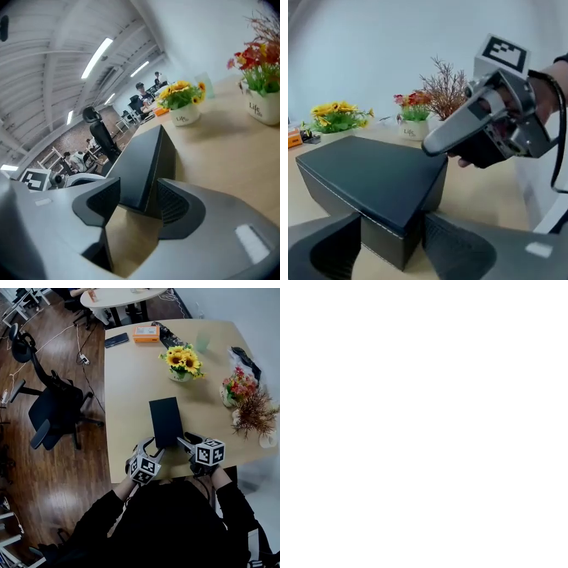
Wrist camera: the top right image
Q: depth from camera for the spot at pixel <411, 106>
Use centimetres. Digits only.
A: 46.6
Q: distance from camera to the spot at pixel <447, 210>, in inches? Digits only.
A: 7.6
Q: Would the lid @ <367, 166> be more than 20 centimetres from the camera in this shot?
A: No.
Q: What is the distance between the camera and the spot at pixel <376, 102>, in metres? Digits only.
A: 1.005
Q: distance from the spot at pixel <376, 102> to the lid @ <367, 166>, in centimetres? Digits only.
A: 102.4
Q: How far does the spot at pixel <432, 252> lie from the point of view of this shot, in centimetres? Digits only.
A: 7.2
